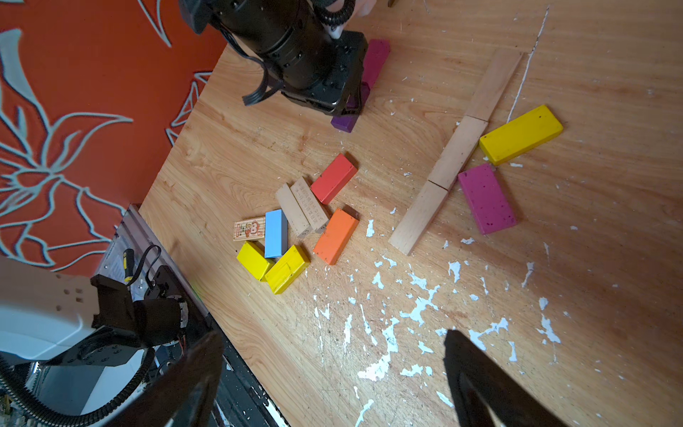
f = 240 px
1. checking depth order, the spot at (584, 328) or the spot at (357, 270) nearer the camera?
the spot at (584, 328)
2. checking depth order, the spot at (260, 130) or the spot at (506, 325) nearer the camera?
the spot at (506, 325)
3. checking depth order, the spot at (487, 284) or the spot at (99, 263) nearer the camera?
the spot at (487, 284)
